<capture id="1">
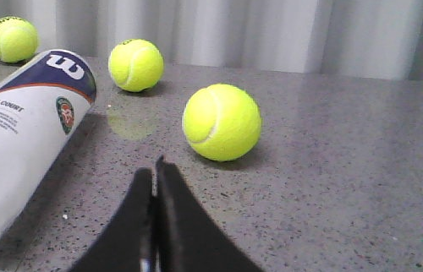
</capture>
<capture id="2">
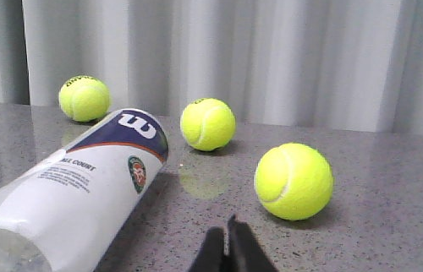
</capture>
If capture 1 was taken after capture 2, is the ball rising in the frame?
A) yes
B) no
A)

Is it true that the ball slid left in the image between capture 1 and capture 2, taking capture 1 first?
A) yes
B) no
B)

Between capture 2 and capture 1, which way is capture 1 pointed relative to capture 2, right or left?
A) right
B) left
A)

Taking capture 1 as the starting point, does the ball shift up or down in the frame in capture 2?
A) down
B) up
A)

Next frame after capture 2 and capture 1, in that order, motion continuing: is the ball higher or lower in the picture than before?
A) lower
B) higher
B)

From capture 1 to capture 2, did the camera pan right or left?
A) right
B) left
B)

